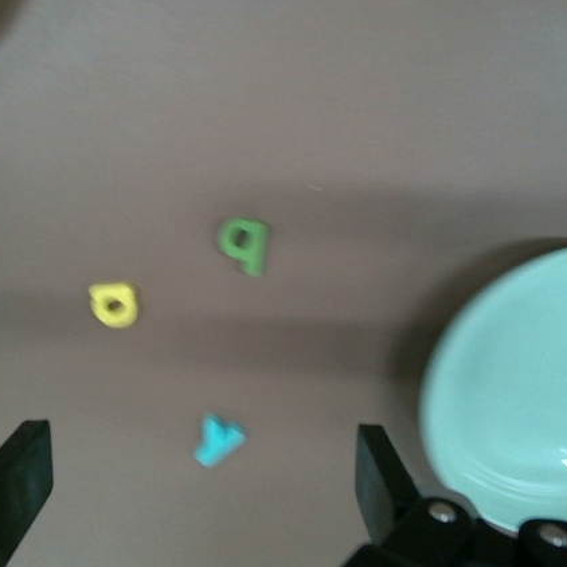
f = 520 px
**Question:** How big is the sideways gap from the hand to the blue plate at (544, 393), and which way in centimetres? Round it.
**Answer:** right by 21

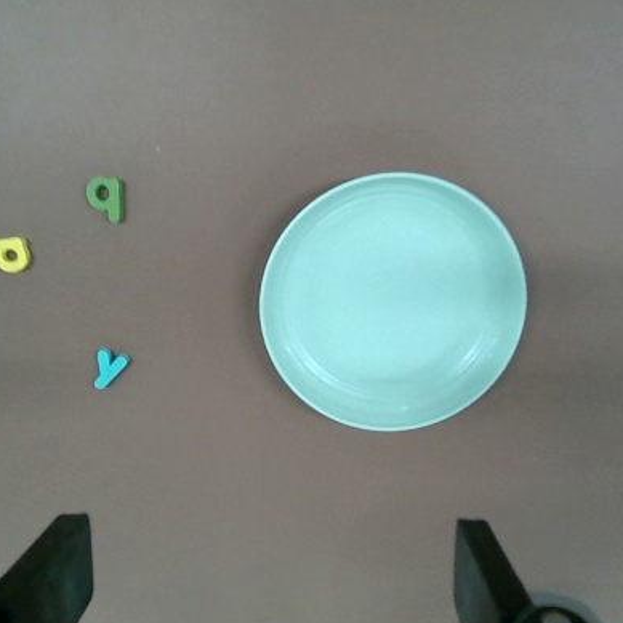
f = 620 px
**Question:** How big is the sideways gap from the hand to the blue plate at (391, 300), and which way in centimetres? Round it.
**Answer:** right by 7

